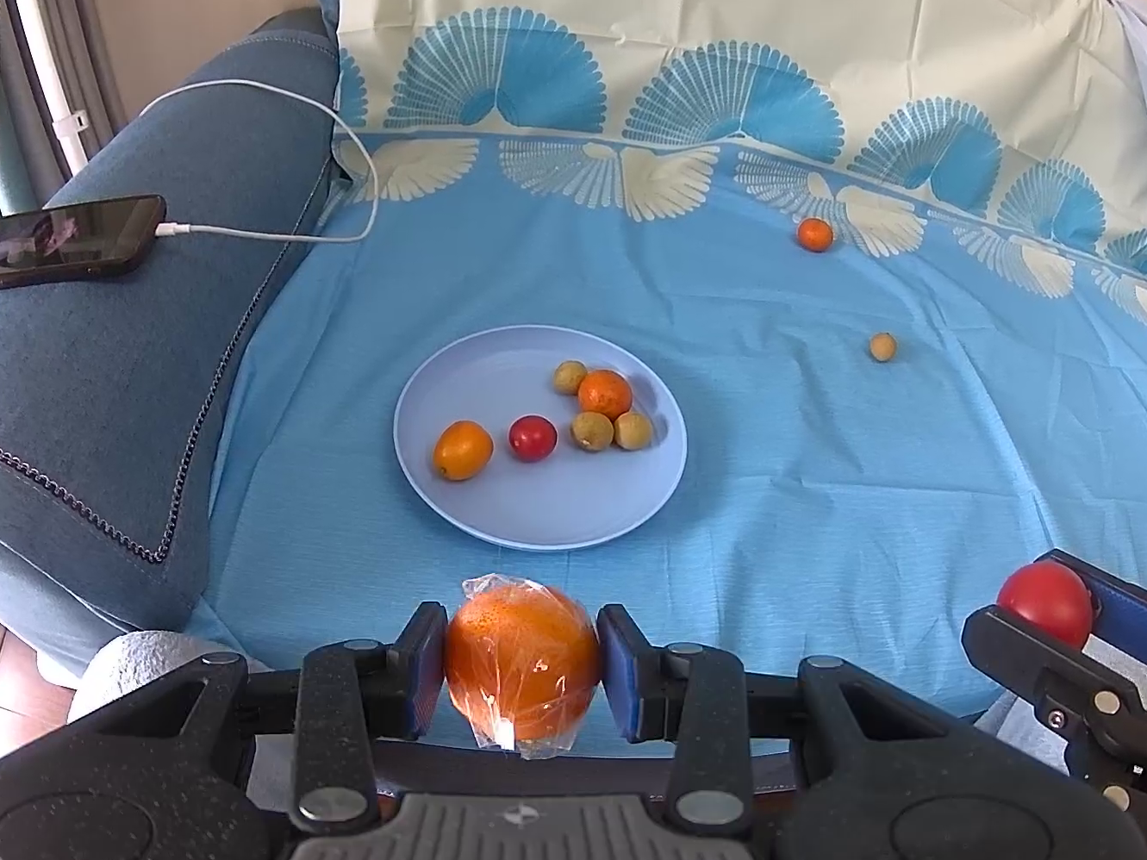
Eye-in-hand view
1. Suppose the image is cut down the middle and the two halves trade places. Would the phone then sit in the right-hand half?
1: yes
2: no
1
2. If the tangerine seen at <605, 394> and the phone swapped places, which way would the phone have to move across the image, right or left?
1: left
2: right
2
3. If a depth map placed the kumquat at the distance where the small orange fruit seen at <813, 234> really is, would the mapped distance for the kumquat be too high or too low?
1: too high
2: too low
1
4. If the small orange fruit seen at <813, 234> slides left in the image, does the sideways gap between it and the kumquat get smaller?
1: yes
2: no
1
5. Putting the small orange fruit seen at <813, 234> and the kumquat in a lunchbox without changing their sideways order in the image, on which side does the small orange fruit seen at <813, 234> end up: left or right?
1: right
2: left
1
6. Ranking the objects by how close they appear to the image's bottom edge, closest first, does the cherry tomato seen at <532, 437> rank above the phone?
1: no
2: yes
2
